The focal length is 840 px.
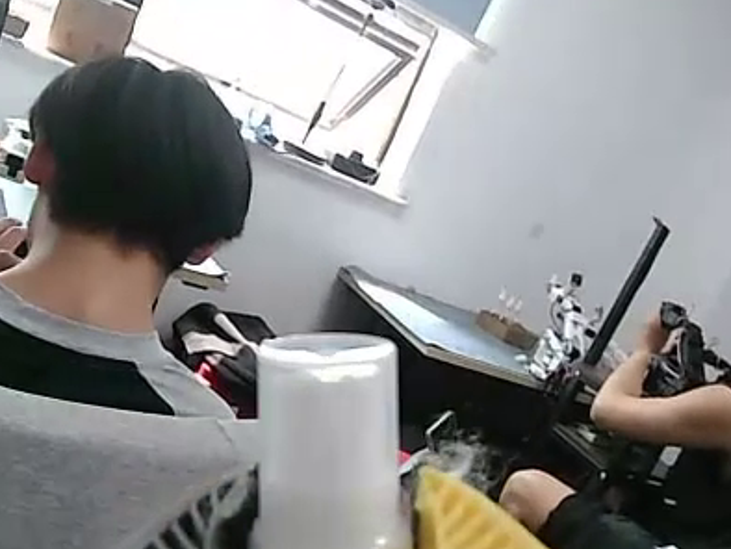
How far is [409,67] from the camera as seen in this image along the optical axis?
2355 mm

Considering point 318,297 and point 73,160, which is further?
point 318,297

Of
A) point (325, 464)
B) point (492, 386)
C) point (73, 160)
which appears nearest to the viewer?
point (325, 464)

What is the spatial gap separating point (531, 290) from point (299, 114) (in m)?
1.046

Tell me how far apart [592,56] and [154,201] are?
2.229 m

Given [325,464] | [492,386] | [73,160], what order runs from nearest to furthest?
1. [325,464]
2. [73,160]
3. [492,386]

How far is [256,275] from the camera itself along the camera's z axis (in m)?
2.387

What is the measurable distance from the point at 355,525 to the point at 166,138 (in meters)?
0.536

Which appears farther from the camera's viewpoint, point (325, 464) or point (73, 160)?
point (73, 160)

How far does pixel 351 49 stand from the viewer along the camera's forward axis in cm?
226.1

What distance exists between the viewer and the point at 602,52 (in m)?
2.593

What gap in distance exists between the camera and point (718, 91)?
9.306ft

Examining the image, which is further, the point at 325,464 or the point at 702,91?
the point at 702,91

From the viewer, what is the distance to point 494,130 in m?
2.543

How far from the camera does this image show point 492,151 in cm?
256.6

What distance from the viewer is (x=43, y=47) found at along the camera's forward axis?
1857 mm

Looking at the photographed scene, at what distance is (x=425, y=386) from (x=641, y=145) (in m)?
1.173

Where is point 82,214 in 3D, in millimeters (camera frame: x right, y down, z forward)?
(-204, -43, 602)

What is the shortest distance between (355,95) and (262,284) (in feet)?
1.931

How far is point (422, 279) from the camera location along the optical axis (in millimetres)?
2635

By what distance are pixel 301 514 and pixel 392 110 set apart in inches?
91.19

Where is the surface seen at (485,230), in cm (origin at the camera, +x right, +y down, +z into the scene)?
(37.5, -13.6, 266.9)

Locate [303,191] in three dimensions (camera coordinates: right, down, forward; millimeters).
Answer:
(-174, -230, 2353)
